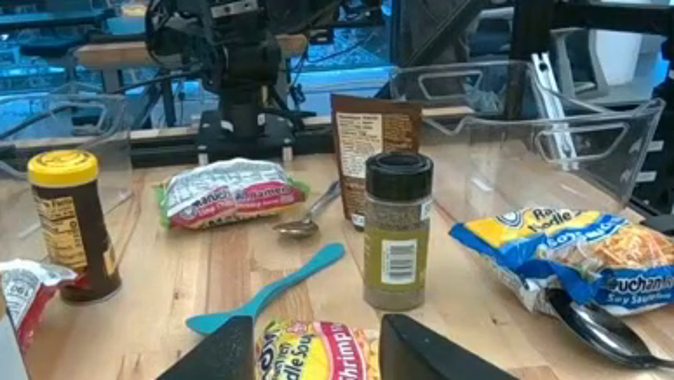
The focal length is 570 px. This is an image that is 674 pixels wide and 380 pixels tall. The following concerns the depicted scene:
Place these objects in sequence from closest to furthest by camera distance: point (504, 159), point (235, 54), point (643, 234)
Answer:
point (643, 234)
point (504, 159)
point (235, 54)

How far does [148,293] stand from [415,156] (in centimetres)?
22.8

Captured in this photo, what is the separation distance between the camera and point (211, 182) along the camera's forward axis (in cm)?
54.0

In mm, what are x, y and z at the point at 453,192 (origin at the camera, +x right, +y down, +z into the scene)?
(114, 4, 581)

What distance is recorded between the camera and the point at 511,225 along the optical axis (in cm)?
42.9

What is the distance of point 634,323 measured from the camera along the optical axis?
15.42 inches

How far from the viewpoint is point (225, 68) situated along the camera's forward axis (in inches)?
25.91

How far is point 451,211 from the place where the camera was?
56.9cm

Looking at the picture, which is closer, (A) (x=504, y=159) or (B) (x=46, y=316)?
(B) (x=46, y=316)

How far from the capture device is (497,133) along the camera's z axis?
1.665 feet

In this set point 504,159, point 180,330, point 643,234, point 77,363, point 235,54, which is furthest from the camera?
point 235,54

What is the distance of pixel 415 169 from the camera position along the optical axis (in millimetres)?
374

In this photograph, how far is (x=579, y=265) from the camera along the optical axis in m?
0.380

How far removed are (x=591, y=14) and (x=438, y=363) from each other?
34.67 inches

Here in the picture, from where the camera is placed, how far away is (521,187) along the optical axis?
1.735 ft

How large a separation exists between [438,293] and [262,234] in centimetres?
17.9

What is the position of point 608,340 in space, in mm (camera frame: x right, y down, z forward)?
(161, 91, 348)

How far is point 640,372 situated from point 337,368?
192 millimetres

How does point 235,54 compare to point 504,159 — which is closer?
point 504,159

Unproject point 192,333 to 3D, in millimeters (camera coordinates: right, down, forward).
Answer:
(-101, 100, 378)

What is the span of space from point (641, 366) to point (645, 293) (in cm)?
5.5

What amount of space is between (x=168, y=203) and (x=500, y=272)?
30.6cm
